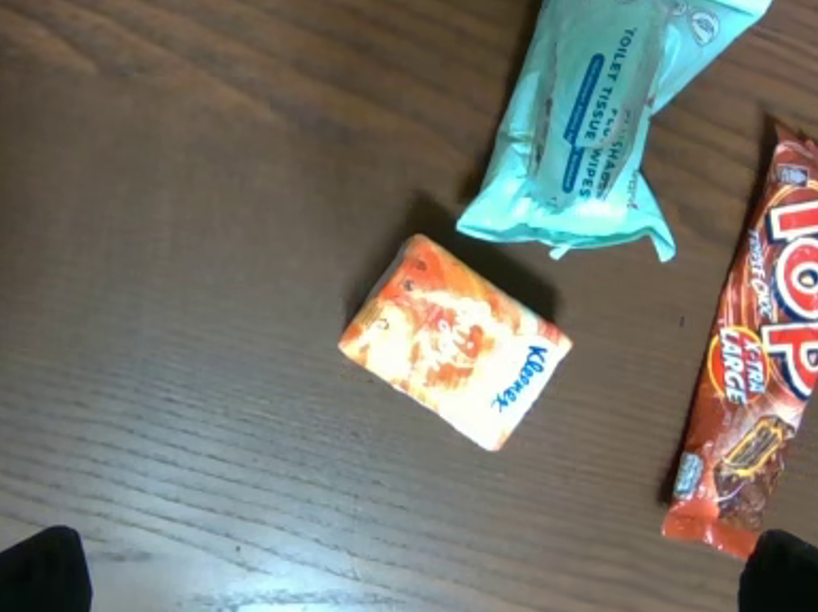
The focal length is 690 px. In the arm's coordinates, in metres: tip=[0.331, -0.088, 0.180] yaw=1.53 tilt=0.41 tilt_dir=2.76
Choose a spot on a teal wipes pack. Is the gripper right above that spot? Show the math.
Teal wipes pack: at (644, 15)
Where the gripper would land: (342, 374)
Gap right in the picture ~ 0.103 m
Gap up in the picture ~ 0.131 m
Picture right, in the arm's axes = (cos(yaw), sin(yaw)) = (cos(1.53), sin(1.53)) = (0.041, 0.999)
Picture up, in the arm's axes = (-sin(yaw), cos(yaw)) = (-0.999, 0.041)
Move = gap right * picture right + gap up * picture up = 0.103 * (0.041, 0.999) + 0.131 * (-0.999, 0.041) = (-0.127, 0.108) m
Goal = tip + move = (0.331, -0.088) + (-0.127, 0.108) = (0.204, 0.020) m
Length of the move = sqrt((-0.127)**2 + 0.108**2) = 0.167 m
Lined up (within 0.02 m)? 0.167 >= 0.02, so no
